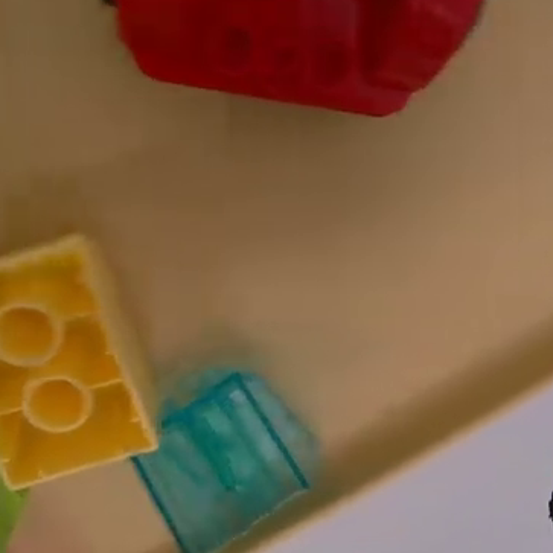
If the arm must stay on the far side of the small yellow block at <29, 352> from the teal block at <226, 463>, which side of the small yellow block at <29, 352> should it be on, right or left?
=> left
If this photo were rotated a quarter turn clockwise, would the small yellow block at <29, 352> end up above or below the teal block at <226, 463>?
=> above
